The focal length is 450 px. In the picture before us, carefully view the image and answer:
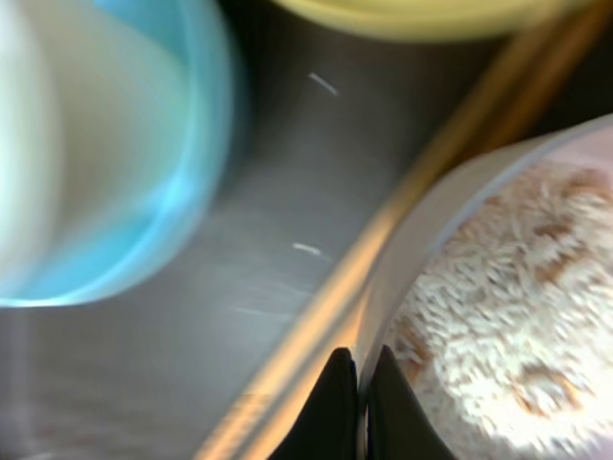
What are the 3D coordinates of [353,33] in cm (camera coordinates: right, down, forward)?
(1.6, -6.5, 14.5)

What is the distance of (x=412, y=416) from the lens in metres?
0.063

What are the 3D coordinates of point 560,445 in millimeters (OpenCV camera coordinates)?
(78, 66, 129)

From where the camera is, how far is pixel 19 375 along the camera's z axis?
209mm

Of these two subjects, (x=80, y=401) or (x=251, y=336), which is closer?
(x=251, y=336)

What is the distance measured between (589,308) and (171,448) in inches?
6.86

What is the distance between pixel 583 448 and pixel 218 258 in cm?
13.9

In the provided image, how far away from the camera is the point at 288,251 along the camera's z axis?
0.167 metres

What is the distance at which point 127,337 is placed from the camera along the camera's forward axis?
19.2cm

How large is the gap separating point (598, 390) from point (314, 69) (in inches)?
5.40

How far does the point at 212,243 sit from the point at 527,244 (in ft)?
0.366

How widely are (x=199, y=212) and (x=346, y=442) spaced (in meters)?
0.126

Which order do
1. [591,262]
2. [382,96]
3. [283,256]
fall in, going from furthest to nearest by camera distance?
1. [283,256]
2. [382,96]
3. [591,262]

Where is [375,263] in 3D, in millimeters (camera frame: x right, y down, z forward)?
(25, 12, 158)

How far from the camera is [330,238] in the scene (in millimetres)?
162

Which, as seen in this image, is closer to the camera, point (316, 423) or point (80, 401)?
point (316, 423)

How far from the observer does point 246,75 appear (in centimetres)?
15.7

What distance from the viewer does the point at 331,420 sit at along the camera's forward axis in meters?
0.064

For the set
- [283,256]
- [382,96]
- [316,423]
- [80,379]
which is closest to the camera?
[316,423]

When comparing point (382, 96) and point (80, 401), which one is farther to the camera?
point (80, 401)

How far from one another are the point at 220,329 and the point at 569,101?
0.491 ft

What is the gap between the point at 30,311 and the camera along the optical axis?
20.2cm

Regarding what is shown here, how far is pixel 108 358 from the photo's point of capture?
197mm
